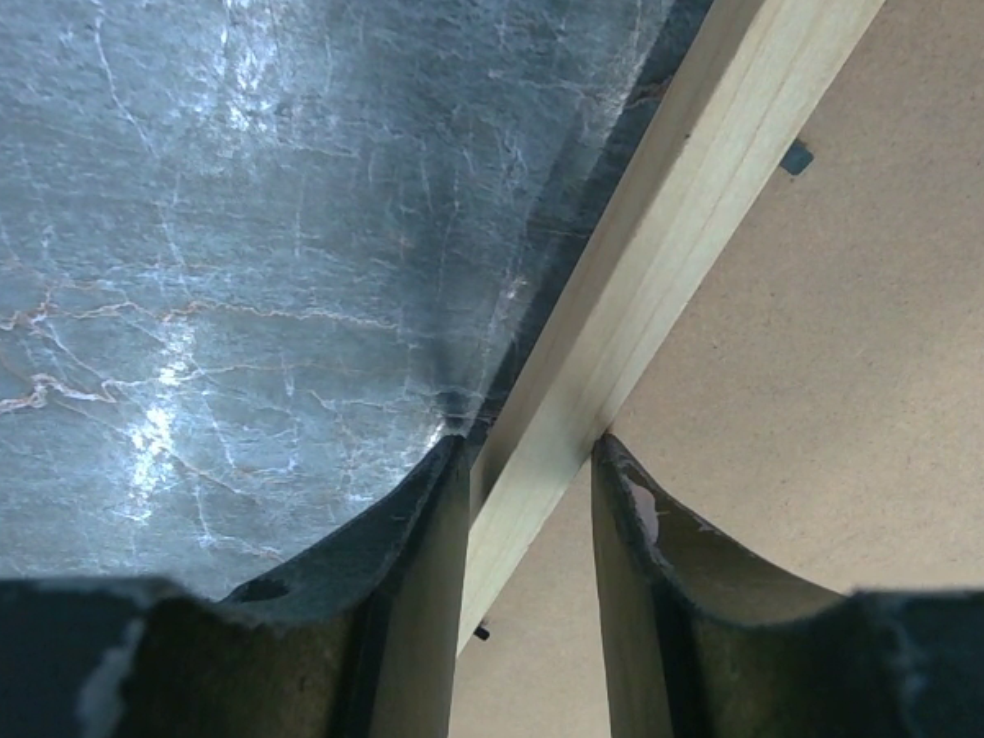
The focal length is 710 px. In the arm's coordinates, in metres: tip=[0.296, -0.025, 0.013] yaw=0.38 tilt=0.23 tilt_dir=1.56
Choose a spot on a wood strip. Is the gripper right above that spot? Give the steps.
Wood strip: pixel (788, 17)
Spot straight below the gripper: (527, 450)
Offset right in the image: about 0.034 m
Offset up in the image: about 0.085 m
Image right, in the arm's axes = (cos(yaw), sin(yaw)) = (cos(0.38), sin(0.38)) = (0.929, 0.371)
Image up, in the arm's axes = (-sin(yaw), cos(yaw)) = (-0.371, 0.929)
Move = offset right * image right + offset up * image up = 0.034 * (0.929, 0.371) + 0.085 * (-0.371, 0.929) = (0.000, 0.092) m
New position = tip + move = (0.296, -0.025) + (0.000, 0.092) = (0.296, 0.067) m
Length of the move = sqrt(0.000^2 + 0.092^2) = 0.092 m
Lined up (within 0.02 m)? 0.092 >= 0.02, so no
